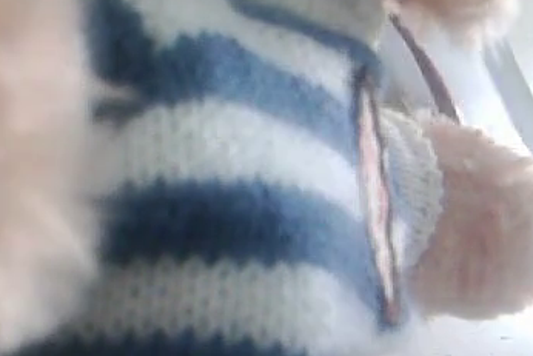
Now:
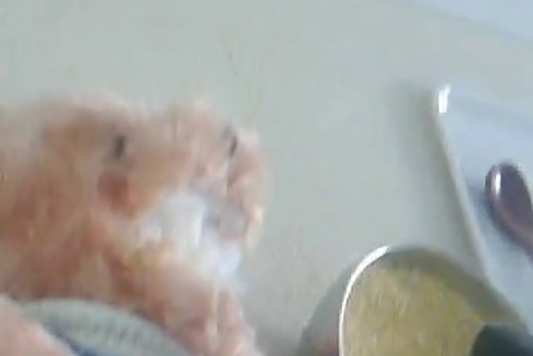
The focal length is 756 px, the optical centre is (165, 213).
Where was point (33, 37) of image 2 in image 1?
out of view
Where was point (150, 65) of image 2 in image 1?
out of view
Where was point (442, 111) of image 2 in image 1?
out of view
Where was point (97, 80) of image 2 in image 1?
out of view
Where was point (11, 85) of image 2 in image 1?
out of view
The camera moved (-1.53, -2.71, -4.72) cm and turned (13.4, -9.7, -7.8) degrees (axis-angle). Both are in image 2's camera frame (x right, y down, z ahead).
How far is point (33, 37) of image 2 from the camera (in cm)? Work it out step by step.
Match in image 1: out of view, so can't triangulate
Depth ≈ 42.1 cm
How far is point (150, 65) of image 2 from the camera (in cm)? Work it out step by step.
Match in image 1: out of view, so can't triangulate
Depth ≈ 45.7 cm
